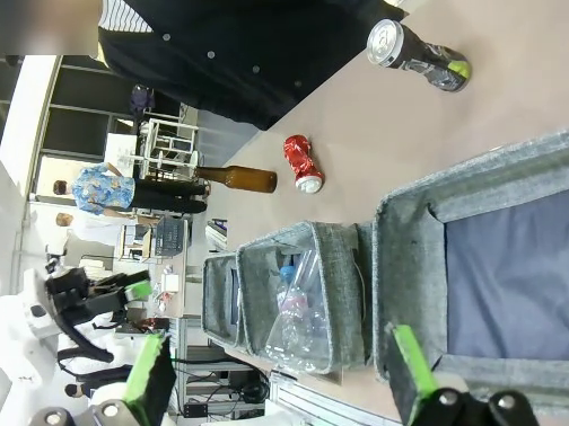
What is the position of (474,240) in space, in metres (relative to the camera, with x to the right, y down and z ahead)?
(0.216, 0.030, 0.429)

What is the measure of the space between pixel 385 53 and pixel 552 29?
0.641ft

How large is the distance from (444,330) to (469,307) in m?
0.05

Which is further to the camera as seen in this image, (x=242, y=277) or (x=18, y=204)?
(x=18, y=204)

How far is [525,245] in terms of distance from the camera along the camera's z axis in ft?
1.20

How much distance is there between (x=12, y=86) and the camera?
14.942 ft

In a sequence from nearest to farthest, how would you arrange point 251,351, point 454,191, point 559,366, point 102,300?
point 559,366 < point 454,191 < point 102,300 < point 251,351

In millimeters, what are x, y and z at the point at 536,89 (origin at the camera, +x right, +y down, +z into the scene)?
(272, -134, 367)

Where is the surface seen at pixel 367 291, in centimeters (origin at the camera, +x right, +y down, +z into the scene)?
(12.0, 11.3, 57.3)

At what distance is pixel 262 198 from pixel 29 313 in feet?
2.03

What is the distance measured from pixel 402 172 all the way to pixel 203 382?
238.1 cm

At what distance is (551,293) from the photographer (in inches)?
13.01

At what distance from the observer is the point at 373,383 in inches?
21.98

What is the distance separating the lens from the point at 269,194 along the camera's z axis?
0.98 m

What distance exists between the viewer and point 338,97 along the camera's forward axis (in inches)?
29.23

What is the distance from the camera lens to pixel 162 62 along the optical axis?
80.0 cm

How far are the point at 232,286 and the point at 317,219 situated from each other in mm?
457

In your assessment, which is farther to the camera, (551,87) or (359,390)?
(359,390)

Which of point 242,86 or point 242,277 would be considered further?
point 242,86

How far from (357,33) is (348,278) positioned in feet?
1.77

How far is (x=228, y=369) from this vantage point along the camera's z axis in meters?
2.35

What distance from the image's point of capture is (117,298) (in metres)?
0.58

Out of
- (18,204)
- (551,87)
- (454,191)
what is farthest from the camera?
(18,204)
